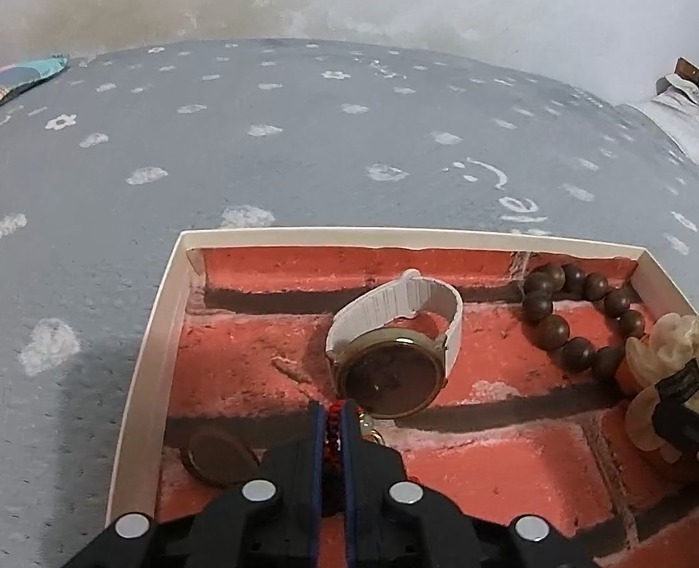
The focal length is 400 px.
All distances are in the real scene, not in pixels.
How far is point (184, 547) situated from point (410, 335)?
11.0 centimetres

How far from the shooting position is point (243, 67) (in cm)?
67.5

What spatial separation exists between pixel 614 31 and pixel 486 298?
4.935 ft

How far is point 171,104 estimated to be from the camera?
0.494 meters

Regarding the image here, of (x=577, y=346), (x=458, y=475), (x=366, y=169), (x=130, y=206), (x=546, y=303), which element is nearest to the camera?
(x=458, y=475)

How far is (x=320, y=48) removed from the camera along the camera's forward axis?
0.899m

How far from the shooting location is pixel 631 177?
49.8 cm

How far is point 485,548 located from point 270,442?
10.8 cm

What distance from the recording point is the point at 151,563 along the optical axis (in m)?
0.055

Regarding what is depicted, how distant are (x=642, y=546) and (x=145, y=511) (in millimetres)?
214

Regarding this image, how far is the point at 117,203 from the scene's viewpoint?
28.8 cm

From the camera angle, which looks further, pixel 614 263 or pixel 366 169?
pixel 366 169

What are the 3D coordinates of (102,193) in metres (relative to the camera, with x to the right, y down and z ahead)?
(-0.211, -0.082, 0.298)

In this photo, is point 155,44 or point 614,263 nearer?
point 614,263

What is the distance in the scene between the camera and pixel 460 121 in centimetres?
52.4

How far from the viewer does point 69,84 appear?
0.637 metres

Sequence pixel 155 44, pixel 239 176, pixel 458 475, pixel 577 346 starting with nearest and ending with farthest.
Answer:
pixel 458 475 → pixel 577 346 → pixel 239 176 → pixel 155 44

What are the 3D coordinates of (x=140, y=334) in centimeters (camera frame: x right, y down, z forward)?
(-10.9, 2.5, 19.1)

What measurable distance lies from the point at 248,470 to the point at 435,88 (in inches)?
27.73

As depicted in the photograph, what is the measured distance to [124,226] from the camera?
263mm

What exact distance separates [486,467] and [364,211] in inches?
8.16

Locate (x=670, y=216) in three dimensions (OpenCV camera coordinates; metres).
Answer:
(0.434, -0.100, 0.417)
